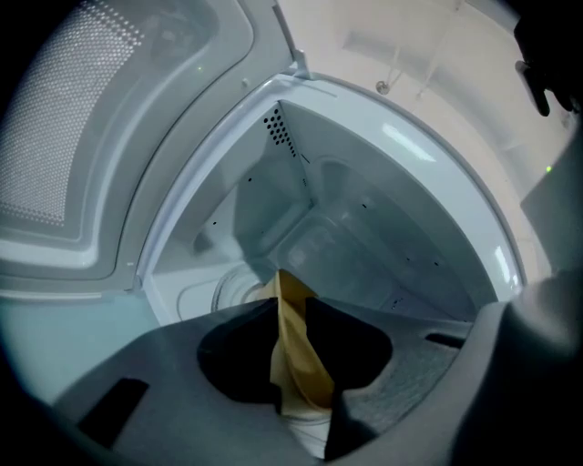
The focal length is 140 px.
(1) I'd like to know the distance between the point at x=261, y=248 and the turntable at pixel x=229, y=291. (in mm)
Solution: 140 mm
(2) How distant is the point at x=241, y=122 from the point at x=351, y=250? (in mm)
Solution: 289 mm
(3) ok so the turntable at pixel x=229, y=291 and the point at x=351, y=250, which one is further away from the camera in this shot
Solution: the point at x=351, y=250
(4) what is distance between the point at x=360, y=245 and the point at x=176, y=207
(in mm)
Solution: 304 mm
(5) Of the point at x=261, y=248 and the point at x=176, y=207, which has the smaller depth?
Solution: the point at x=176, y=207
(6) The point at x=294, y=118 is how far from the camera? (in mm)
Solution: 78 mm
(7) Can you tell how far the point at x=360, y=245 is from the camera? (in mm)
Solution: 277 mm
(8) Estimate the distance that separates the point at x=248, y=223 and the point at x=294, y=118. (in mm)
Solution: 159 mm
